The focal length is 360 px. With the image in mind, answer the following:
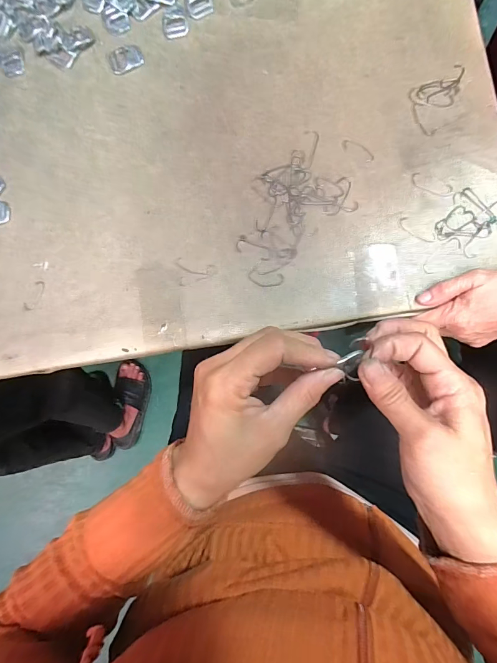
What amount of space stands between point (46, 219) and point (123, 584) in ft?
1.176

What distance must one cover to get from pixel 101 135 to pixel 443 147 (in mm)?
379

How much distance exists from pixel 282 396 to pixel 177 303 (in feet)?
0.670

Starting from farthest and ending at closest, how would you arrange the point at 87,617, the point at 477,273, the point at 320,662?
1. the point at 477,273
2. the point at 87,617
3. the point at 320,662

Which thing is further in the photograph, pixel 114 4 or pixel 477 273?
pixel 114 4

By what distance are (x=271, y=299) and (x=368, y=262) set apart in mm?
108

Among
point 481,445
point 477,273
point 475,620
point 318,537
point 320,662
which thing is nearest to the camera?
point 320,662

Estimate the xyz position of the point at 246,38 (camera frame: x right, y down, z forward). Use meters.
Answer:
(-0.002, -0.336, 0.413)

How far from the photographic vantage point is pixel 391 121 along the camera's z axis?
390 millimetres

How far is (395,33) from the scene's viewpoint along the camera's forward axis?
1.317 feet

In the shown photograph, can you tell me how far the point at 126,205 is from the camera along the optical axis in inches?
15.74

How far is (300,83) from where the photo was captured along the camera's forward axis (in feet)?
1.311

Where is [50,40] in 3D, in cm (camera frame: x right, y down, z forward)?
(-23.3, -34.3, 42.5)

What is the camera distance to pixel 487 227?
37.4 cm

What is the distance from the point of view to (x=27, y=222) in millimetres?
402

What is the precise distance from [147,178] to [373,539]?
16.80 inches

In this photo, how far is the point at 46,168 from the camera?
0.403 metres

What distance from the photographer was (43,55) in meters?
0.428

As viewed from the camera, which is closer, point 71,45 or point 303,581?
point 303,581

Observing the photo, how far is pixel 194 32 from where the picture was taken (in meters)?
0.416

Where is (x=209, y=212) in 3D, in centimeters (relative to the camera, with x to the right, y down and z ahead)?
(-4.2, -13.0, 39.1)

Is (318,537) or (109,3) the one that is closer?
(318,537)

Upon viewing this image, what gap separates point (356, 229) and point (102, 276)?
0.277m
